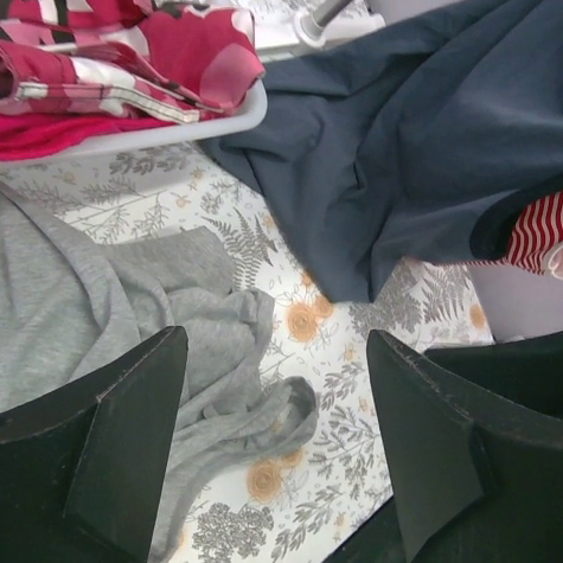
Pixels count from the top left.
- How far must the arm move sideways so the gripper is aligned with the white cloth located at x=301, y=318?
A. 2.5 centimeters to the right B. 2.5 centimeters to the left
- A
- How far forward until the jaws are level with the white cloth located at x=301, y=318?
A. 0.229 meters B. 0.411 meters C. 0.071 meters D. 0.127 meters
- A
